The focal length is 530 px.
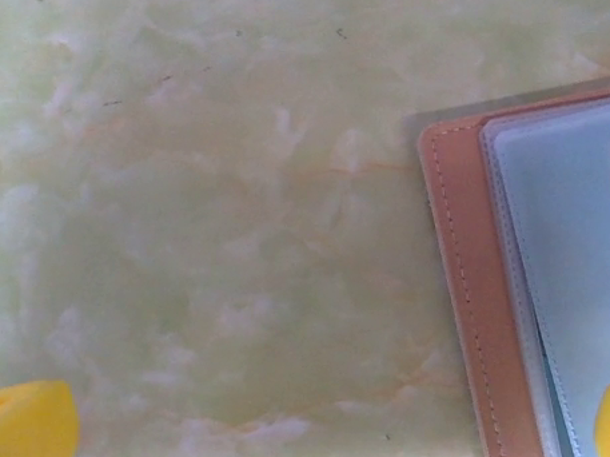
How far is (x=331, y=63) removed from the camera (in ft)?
0.468

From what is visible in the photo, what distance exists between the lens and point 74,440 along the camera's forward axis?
0.098 metres

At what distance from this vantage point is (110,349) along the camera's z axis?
0.481 feet

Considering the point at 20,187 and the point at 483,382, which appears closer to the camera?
the point at 483,382

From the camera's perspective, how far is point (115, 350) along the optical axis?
0.480 ft

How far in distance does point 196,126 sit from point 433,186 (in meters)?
0.067

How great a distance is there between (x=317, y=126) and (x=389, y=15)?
0.037 metres

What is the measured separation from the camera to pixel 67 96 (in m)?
0.153

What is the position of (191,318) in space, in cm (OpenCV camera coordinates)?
(-3.0, 2.4, 14.4)

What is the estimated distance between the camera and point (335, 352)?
0.138m

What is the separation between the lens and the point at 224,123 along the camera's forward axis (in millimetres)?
146

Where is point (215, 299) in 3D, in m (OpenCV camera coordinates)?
(-0.024, 0.019, 0.143)

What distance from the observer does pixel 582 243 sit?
12.8 cm

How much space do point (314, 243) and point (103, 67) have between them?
3.13 inches

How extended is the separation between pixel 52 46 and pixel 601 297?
165 millimetres

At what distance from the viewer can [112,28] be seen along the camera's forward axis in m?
0.152

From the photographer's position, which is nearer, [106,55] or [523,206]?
[523,206]

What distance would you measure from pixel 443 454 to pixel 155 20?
0.466 feet

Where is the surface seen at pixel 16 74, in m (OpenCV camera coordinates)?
(-0.085, -0.045, 0.155)
